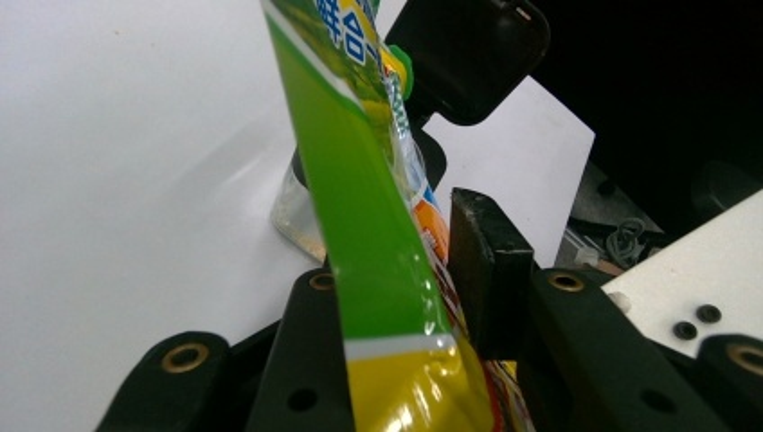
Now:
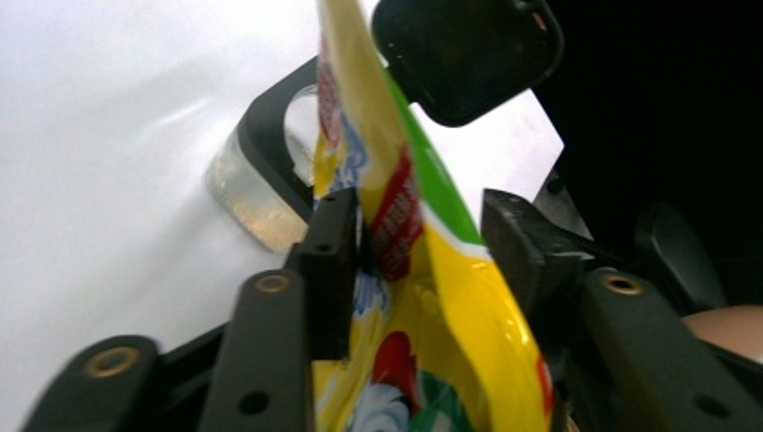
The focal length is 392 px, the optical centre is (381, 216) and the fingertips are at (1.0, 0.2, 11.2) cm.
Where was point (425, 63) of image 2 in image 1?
[434, 76]
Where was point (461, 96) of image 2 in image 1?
[473, 95]
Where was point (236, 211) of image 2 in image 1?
[301, 242]
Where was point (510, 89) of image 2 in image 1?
[515, 77]
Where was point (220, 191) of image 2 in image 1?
[285, 229]
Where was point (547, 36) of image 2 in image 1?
[534, 24]
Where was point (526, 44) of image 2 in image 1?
[516, 34]
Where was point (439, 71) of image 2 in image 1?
[448, 79]
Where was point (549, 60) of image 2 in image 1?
[541, 42]
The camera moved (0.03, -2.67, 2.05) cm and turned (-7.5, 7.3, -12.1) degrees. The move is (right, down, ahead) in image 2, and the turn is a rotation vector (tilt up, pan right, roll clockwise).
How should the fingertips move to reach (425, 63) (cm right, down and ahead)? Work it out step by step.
Same point in image 1: (434, 76)
Lens distortion: small
Corrected for the turn = (434, 76) rotated by (7.5, -7.3, 12.1) degrees = (420, 28)
Parallax in y = 28 − 63 = -35 px
Pixels from centre = 28 − 216 = -188 px
Depth = (focal length × move down − pixels from centre × move ahead) ÷ parallax = (392 × (-2.67) − (-188) × 2.05) ÷ (-35) = (-1046.64 − (-385.4)) ÷ (-35) = -661.24 ÷ (-35) = 18.9 cm
Right of the camera = (x − centre x) × depth ÷ focal length = (425 − 381) × 18.9 ÷ 392 = 2.1 cm
Down from the camera = (y − centre y) × depth ÷ focal length = (63 − 216) × 18.9 ÷ 392 = -7.4 cm
Offset = (right, down, depth) − fingertips = (2.1, -7.4, 18.9) − (1.0, 0.2, 11.2) = (1.1, -7.6, 7.7) cm
If I closed now, would that point be between the fingertips? no
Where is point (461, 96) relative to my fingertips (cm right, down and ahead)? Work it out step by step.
Same point in image 1: (473, 95)
Lens distortion: small
Corrected for the turn = (473, 95) rotated by (7.5, -7.3, 12.1) degrees = (454, 58)
Parallax in y = 58 − 96 = -38 px
Pixels from centre = 58 − 216 = -158 px
Depth = (focal length × move down − pixels from centre × move ahead) ÷ parallax = (392 × (-2.67) − (-158) × 2.05) ÷ (-38) = (-1046.64 − (-323.9)) ÷ (-38) = -722.74 ÷ (-38) = 19.0 cm
Right of the camera = (x − centre x) × depth ÷ focal length = (461 − 381) × 19.0 ÷ 392 = 3.9 cm
Down from the camera = (y − centre y) × depth ÷ focal length = (96 − 216) × 19.0 ÷ 392 = -5.8 cm
Offset = (right, down, depth) − fingertips = (3.9, -5.8, 19.0) − (1.0, 0.2, 11.2) = (2.9, -6.0, 7.8) cm
If I closed now, would that point be between the fingertips? no
